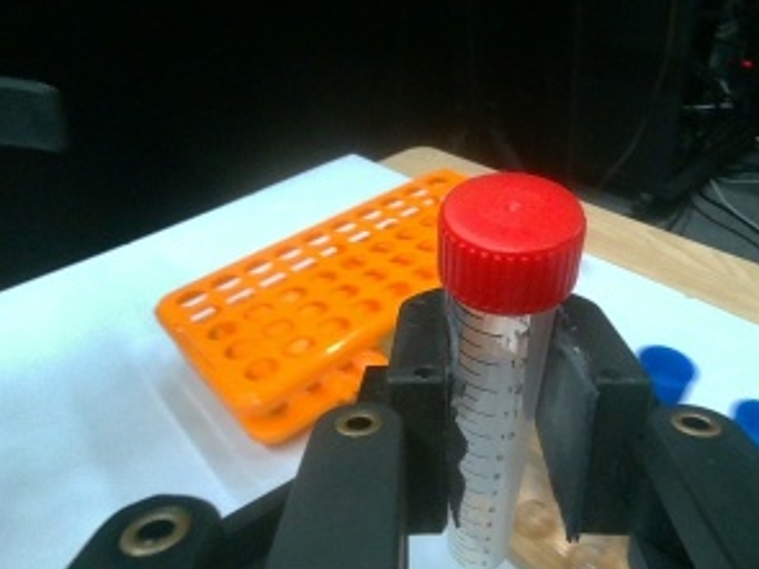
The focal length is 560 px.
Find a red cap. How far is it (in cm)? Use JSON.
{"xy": [513, 225], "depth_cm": 6.3}
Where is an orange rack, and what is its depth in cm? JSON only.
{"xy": [279, 325], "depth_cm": 31.2}
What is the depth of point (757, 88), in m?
1.73
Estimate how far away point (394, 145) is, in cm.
159.3
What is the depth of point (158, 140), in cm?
98.5
